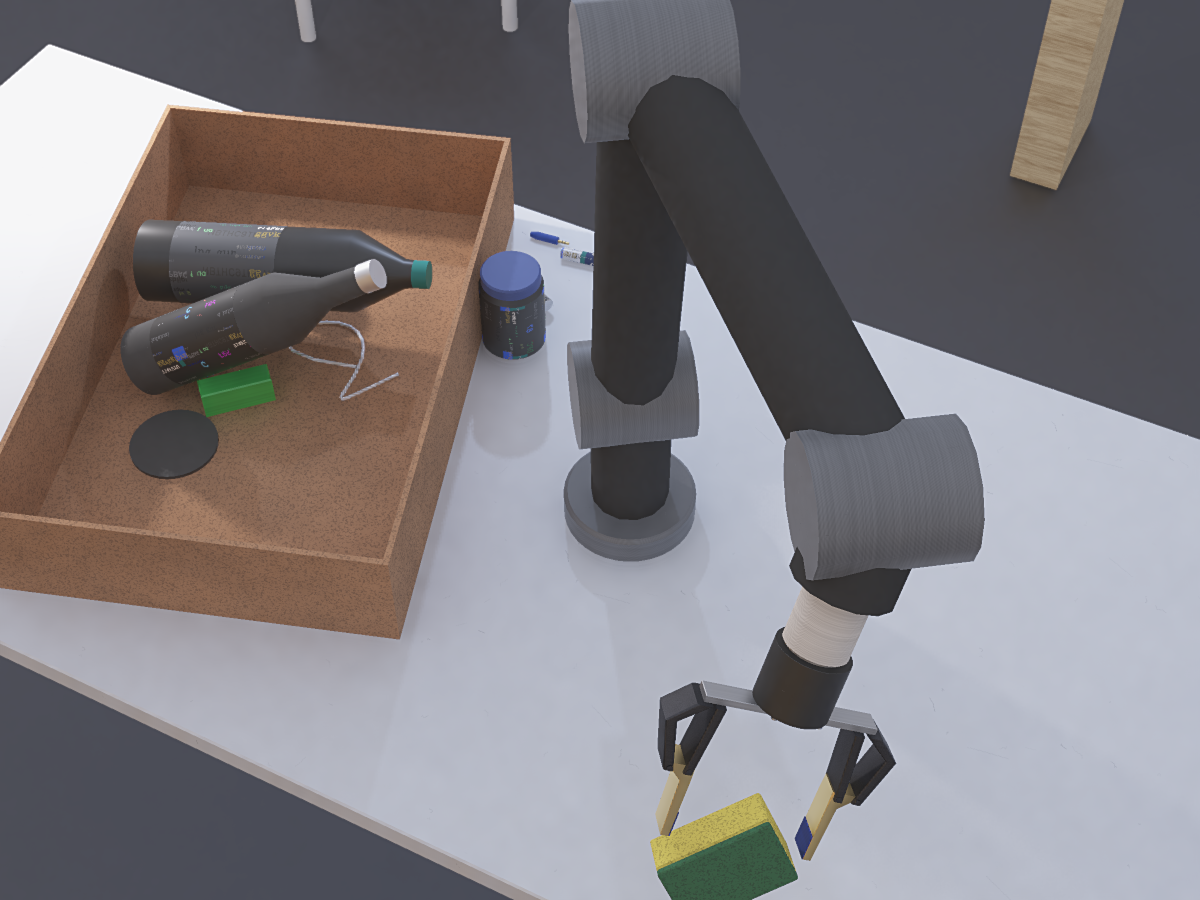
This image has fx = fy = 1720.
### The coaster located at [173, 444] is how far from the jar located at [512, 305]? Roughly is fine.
About 0.4 meters.

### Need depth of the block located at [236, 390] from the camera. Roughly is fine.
Approximately 1.8 meters.

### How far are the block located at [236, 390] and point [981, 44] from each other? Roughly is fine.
I'd say 1.9 meters.

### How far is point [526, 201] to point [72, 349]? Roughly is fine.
~1.3 meters

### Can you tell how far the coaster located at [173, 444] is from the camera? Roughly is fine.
I'd say 1.8 meters.

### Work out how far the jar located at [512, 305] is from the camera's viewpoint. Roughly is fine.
1.8 meters, roughly.

